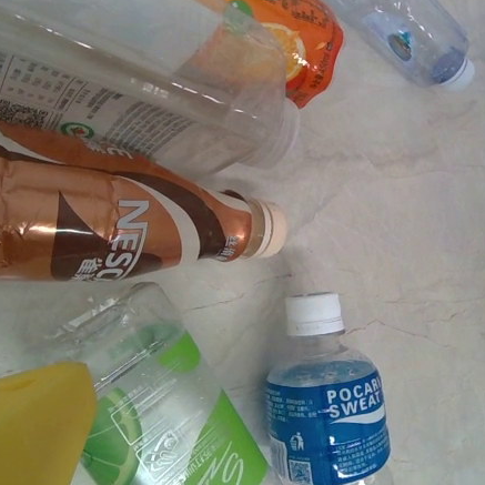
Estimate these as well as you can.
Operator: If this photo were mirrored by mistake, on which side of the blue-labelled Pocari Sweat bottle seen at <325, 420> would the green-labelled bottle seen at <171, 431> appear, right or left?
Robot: right
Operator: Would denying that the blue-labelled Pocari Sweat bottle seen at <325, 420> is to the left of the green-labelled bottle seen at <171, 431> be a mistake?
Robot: no
